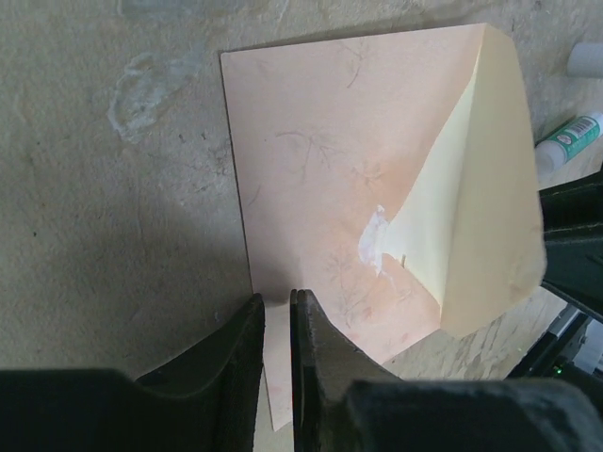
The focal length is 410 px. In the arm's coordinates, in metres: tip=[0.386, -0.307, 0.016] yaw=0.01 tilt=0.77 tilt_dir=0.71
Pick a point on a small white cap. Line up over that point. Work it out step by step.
Small white cap: at (593, 61)
Going straight down, the gripper lands at: (275, 290)
Offset right in the image ≈ 0.218 m
Offset up in the image ≈ 0.085 m
Image right, in the arm's axes = (cos(yaw), sin(yaw)) = (cos(0.01), sin(0.01)) = (1.000, 0.010)
Image up, in the arm's axes = (-sin(yaw), cos(yaw)) = (-0.010, 1.000)
Move = offset right * image right + offset up * image up = 0.218 * (1.000, 0.010) + 0.085 * (-0.010, 1.000) = (0.217, 0.087) m
New position = tip + move = (0.386, -0.307) + (0.217, 0.087) = (0.603, -0.220) m
Distance to move = sqrt(0.217^2 + 0.087^2) = 0.234 m
Already lined up (within 0.02 m)? 0.234 >= 0.02, so no
